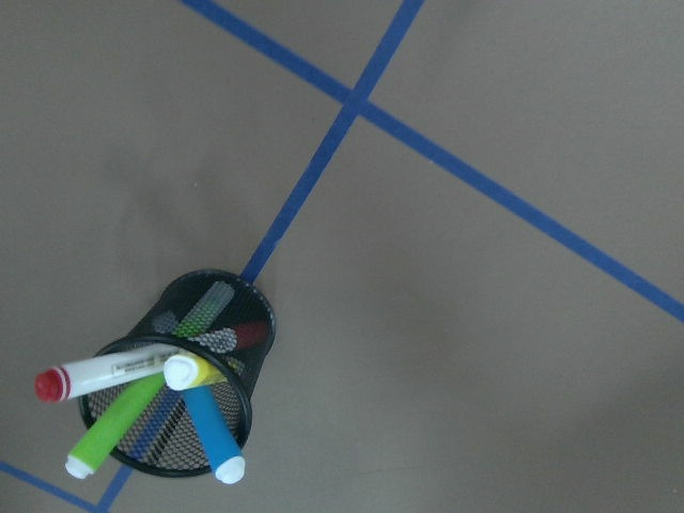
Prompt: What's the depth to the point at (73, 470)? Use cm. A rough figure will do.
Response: approximately 24 centimeters

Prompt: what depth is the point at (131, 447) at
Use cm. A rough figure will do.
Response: approximately 27 centimeters

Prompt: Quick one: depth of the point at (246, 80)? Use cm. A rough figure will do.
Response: approximately 29 centimeters

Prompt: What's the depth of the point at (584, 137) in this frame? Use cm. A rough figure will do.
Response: approximately 29 centimeters

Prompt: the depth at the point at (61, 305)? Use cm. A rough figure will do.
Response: approximately 34 centimeters

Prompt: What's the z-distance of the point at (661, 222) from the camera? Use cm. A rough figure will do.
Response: approximately 30 centimeters

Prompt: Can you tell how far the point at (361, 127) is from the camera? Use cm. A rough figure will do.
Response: approximately 29 centimeters

